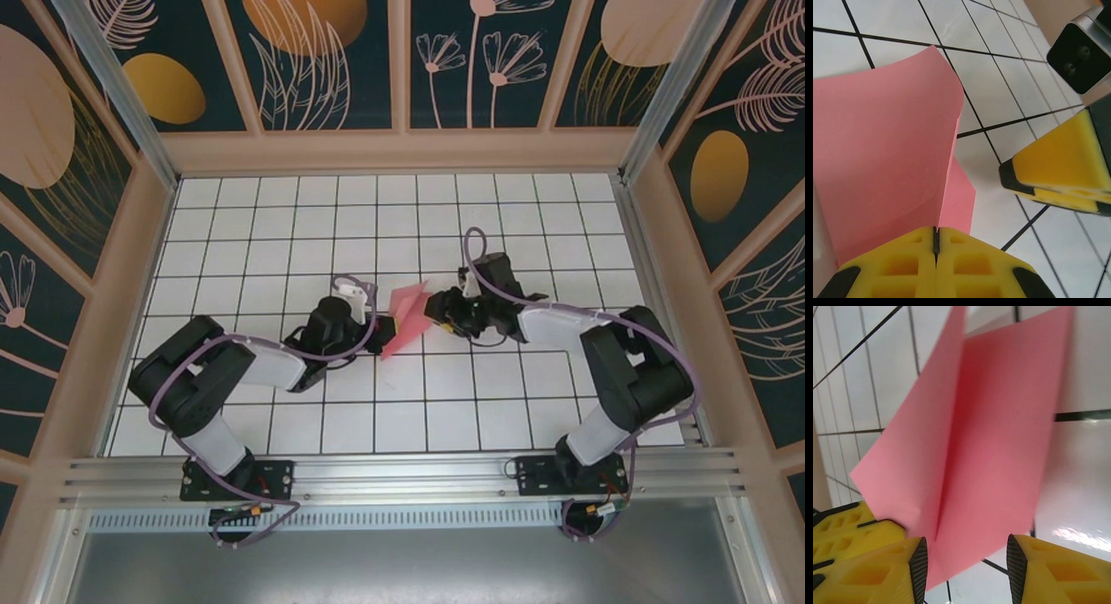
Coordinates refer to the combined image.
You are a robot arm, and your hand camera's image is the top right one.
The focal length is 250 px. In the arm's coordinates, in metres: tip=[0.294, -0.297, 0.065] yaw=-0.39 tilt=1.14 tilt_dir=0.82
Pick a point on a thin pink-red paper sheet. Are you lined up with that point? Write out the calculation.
Thin pink-red paper sheet: pixel (878, 155)
Spot straight below the gripper: (872, 257)
Offset right in the picture ≈ -0.007 m (measured parallel to the ground, though from here the point appears right of the landing spot)
Offset up in the picture ≈ 0.059 m
Picture right, in the arm's axes = (cos(yaw), sin(yaw)) = (cos(-0.39), sin(-0.39)) = (0.925, -0.380)
Picture up, in the arm's axes = (-sin(yaw), cos(yaw)) = (0.380, 0.925)
Move = offset right × picture right + offset up × picture up = -0.007 × (0.925, -0.380) + 0.059 × (0.380, 0.925) = (0.016, 0.057) m
Goal = tip + move = (0.294, -0.297) + (0.016, 0.057) = (0.310, -0.240) m
Length of the move = √(0.016² + 0.057²) = 0.059 m
Lined up (within 0.02 m)? 0.059 ≥ 0.02, so no
